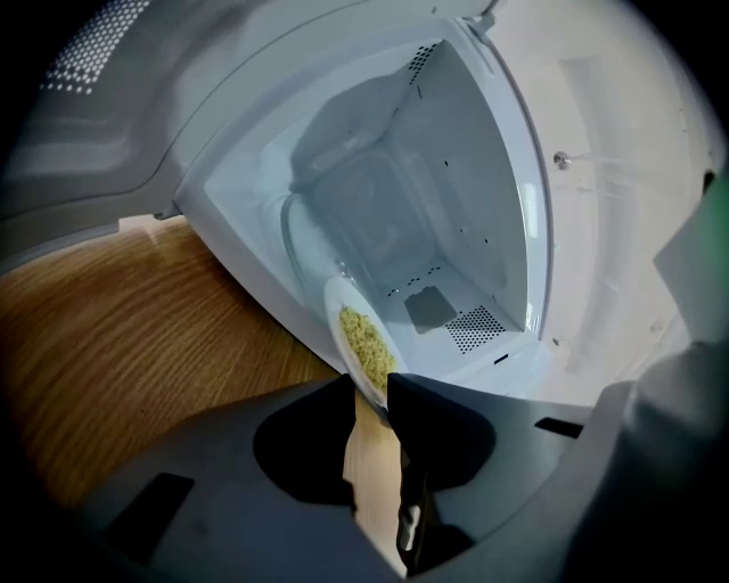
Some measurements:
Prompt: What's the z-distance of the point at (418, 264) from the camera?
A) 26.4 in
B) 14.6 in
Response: B

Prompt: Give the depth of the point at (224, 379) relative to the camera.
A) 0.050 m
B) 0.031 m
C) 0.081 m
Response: C

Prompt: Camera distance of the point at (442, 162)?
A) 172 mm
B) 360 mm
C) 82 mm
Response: A

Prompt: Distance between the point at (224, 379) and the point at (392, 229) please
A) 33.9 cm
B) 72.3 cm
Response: A

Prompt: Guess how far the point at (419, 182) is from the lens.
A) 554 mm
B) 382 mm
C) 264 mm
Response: C

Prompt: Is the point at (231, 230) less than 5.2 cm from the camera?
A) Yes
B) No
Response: B

